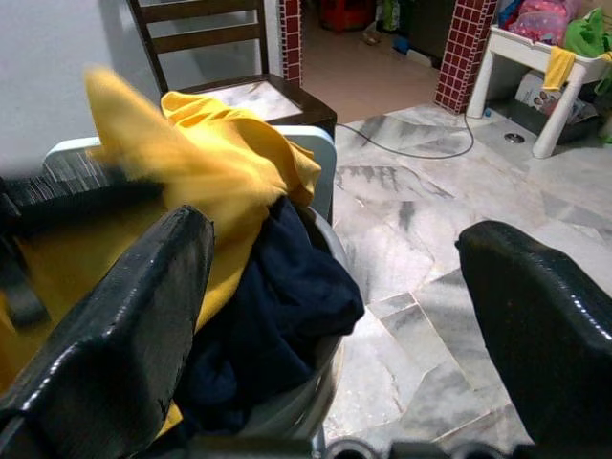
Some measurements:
> Let me know the depth of the point at (x=286, y=362). Round it.
26 cm
> Along the viewing direction, how far away is the dark navy garment @ (x=278, y=306)? Round it.
26 cm
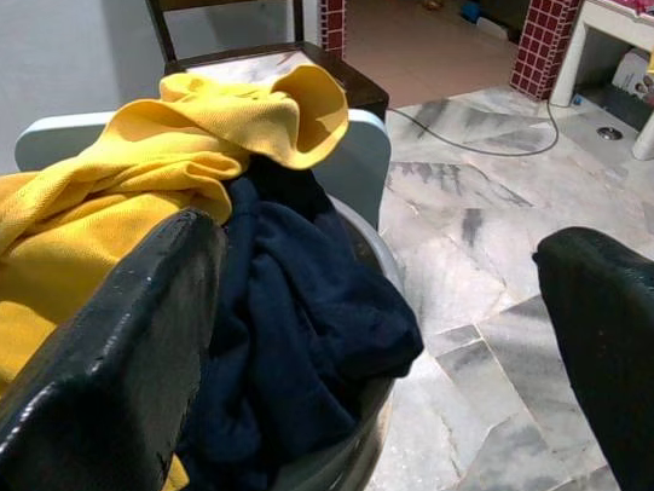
> Let me know the depth of the navy garment @ (x=296, y=334). Round it.
25 cm
> Along the viewing direction, how far away is the point at (x=653, y=28)? Round it.
132 cm
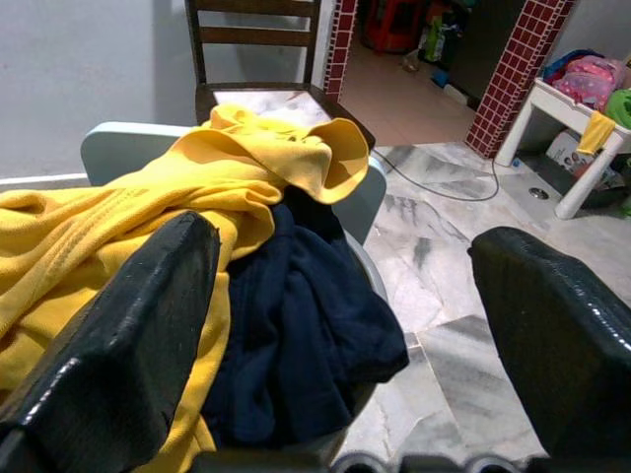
> Let me know the depth of the navy cloth @ (x=297, y=336). Round it.
25 cm
> Along the viewing direction, how far away is the point at (x=310, y=37)? Round it.
113 cm
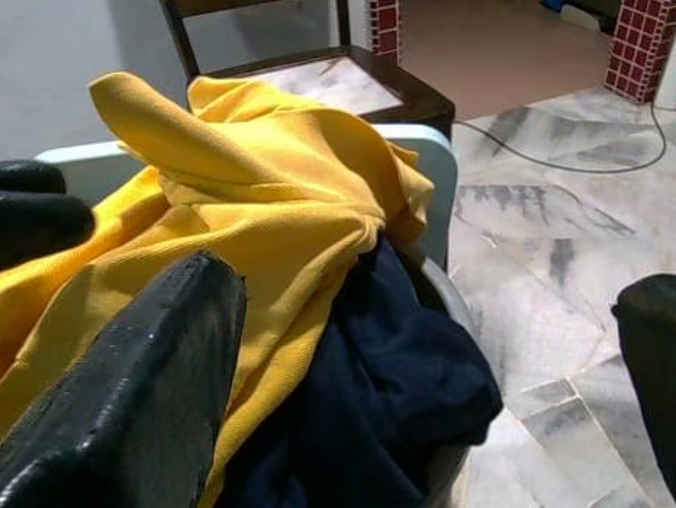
> Let me know the depth of the point at (x=7, y=283). Round it.
23 cm
> Along the viewing direction, how far away is the dark navy cloth @ (x=356, y=402)? Round it.
25 cm
